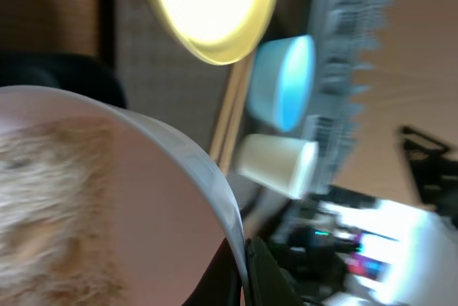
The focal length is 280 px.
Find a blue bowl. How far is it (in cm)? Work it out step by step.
Position in the image: (283, 71)
Endpoints: (272, 126), (290, 38)
Span in pixels = sqrt((290 - 272)^2 + (126 - 38)^2) = 90 px
Actual span: about 10.2 cm
Distance from the camera = focal length * actual span / span in pixels = 280 * 10.2 / 90 = 31.7 cm
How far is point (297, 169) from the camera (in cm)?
32.0
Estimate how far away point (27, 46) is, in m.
0.132
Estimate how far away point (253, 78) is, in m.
0.327
